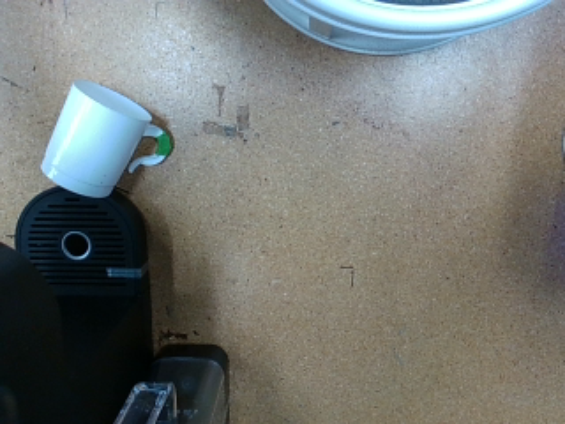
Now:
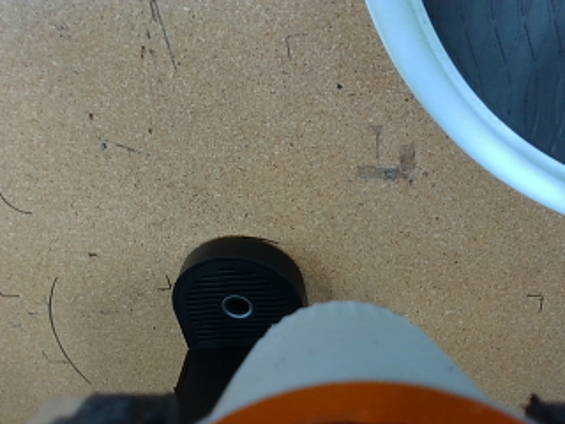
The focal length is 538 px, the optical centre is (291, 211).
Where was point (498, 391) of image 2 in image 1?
[321, 384]
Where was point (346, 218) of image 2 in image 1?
[191, 172]
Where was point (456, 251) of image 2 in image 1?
[281, 215]
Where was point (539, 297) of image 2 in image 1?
[350, 270]
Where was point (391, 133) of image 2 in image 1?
[231, 94]
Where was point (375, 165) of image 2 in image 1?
[217, 122]
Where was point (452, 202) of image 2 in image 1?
[278, 164]
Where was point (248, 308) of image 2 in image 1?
[86, 248]
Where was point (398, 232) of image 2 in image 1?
[233, 190]
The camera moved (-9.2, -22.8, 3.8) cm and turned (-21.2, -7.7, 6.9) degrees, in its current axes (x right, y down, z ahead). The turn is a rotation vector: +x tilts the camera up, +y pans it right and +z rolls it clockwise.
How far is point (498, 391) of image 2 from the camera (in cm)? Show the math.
Same point in image 1: (321, 384)
Lens distortion: small
With the camera's turn undone = (321, 384) rotated by (21.2, 7.7, -6.9) degrees = (400, 172)
Shift in y = 172 − 391 = -219 px
Pixels from centre = 172 − 211 = -39 px
Depth = (focal length × move down − pixels from centre × move ahead) / shift = (538 × (-22.8) − (-39) × 3.8) / (-219) = (-12266.4 − (-148.2)) / (-219) = -12118.2 / (-219) = 55.3 cm
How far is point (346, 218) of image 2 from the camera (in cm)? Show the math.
Same point in image 1: (191, 172)
Lens distortion: small
With the camera's turn undone = (191, 172) rotated by (21.2, 7.7, -6.9) degrees = (242, -31)
Shift in y = -31 − 218 = -249 px
Pixels from centre = -31 − 211 = -242 px
Depth = (focal length × move down − pixels from centre × move ahead) / shift = (538 × (-22.8) − (-242) × 3.8) / (-249) = (-12266.4 − (-919.6)) / (-249) = -11346.8 / (-249) = 45.6 cm
